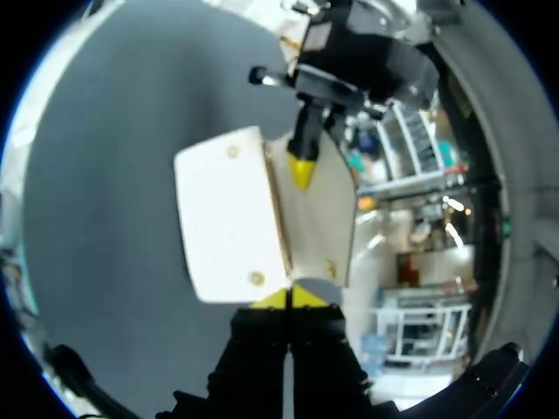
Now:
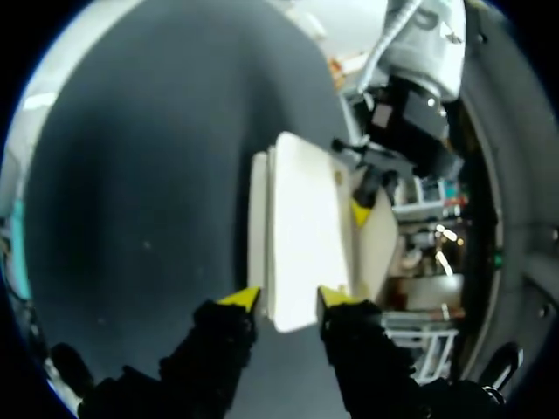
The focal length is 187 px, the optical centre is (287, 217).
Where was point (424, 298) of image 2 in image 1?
[436, 272]
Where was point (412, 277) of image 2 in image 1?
[423, 251]
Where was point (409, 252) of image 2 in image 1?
[417, 226]
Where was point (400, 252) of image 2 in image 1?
[408, 227]
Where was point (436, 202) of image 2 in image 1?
[435, 172]
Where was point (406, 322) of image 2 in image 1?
[419, 299]
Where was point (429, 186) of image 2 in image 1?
[425, 156]
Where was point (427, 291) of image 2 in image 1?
[439, 264]
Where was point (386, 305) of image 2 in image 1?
[397, 282]
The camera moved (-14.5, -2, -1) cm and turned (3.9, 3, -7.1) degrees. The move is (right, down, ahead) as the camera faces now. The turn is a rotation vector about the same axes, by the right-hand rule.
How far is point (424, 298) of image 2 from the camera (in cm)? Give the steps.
Same point in image 1: (436, 272)
Lens distortion: too large to triangulate
Depth ~ 308.5 cm
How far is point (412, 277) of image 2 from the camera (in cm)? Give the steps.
Same point in image 1: (423, 251)
Lens distortion: too large to triangulate
Depth ~ 341.9 cm
